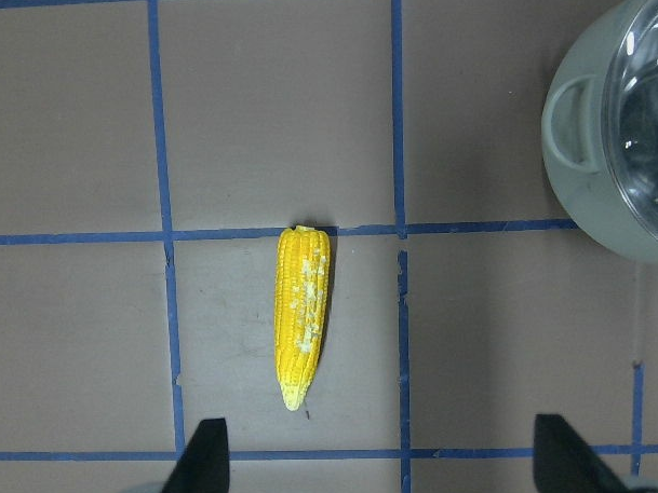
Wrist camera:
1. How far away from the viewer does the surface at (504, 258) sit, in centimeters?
Looks like 50.0 cm.
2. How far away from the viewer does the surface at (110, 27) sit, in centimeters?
Looks like 49.7 cm.
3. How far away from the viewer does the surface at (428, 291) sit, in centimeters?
Looks like 50.8 cm.
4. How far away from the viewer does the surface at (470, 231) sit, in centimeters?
Looks like 50.0 cm.
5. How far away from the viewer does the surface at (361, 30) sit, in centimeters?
Looks like 48.6 cm.
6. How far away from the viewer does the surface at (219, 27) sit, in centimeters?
Looks like 49.2 cm.
